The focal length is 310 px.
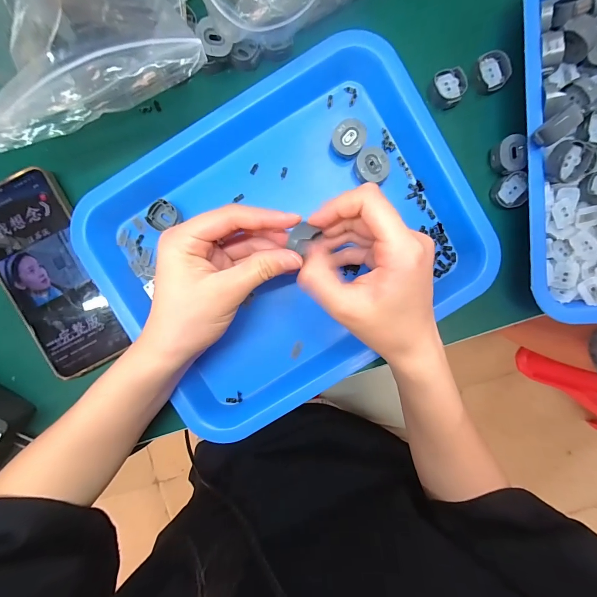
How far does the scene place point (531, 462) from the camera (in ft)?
3.31

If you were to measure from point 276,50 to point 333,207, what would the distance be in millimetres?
176

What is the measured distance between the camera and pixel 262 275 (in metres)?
0.20

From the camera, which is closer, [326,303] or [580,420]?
[326,303]

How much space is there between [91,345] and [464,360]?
107.7 cm

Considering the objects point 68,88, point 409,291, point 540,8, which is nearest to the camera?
point 409,291

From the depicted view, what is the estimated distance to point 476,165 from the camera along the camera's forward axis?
0.27m

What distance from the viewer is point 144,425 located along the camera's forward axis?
0.24 m

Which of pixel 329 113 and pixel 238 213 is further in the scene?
pixel 329 113

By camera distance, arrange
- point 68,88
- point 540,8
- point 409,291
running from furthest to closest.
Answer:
point 540,8 > point 68,88 > point 409,291

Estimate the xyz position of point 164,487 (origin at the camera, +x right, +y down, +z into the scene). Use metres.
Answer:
(-0.438, 0.616, 1.022)

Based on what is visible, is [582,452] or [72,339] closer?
[72,339]

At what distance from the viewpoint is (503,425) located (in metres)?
0.98

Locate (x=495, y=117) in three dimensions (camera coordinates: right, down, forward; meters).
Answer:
(0.169, -0.155, 0.268)

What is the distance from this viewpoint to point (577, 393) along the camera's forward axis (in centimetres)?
87.3

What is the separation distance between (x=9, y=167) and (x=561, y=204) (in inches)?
17.52

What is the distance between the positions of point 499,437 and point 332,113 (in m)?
1.11

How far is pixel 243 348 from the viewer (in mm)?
271

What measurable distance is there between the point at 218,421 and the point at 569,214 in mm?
325

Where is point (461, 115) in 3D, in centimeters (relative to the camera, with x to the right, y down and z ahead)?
(14.0, -15.8, 27.0)

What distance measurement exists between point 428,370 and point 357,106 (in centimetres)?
21.6

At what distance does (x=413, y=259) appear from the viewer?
176 mm

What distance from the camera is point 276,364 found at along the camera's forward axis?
0.27 meters
